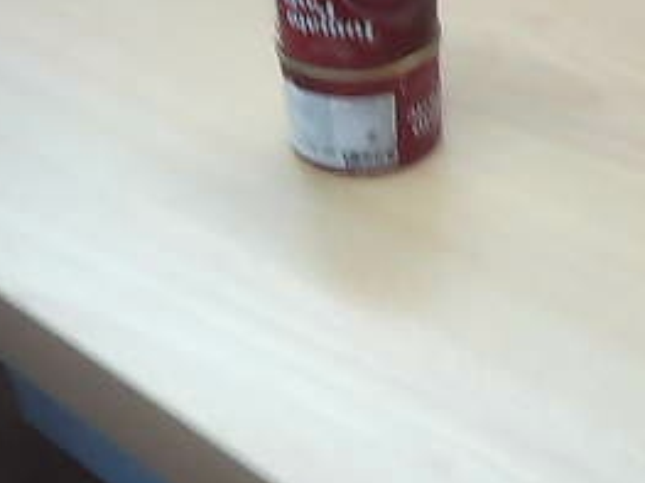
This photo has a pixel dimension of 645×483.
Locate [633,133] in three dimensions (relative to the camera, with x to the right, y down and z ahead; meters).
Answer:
(0.103, -0.036, 0.369)

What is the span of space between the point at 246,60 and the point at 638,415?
0.742ft

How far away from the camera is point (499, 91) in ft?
1.308

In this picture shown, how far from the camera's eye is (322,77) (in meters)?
0.348

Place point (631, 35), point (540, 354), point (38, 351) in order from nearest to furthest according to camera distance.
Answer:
point (540, 354), point (38, 351), point (631, 35)

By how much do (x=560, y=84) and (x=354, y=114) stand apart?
0.090 m

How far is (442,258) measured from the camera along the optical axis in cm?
32.2

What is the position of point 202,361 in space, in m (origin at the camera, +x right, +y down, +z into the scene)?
(-0.032, 0.032, 0.294)

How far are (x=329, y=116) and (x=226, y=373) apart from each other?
103 mm

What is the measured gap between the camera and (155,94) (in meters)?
0.415

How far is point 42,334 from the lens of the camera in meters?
0.315

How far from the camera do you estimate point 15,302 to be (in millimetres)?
321

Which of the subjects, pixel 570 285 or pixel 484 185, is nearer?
pixel 570 285

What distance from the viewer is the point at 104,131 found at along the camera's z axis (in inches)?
15.60

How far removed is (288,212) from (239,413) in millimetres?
88

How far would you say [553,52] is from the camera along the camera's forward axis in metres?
0.418

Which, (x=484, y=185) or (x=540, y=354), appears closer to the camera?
(x=540, y=354)

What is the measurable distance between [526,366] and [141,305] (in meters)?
0.109

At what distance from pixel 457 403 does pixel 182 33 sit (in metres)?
0.236

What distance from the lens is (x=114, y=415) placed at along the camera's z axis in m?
0.301

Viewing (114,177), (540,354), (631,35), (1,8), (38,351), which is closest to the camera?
(540,354)

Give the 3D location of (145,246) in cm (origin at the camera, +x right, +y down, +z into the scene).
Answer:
(-5.3, 0.2, 33.8)

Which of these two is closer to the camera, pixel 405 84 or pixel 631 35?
pixel 405 84
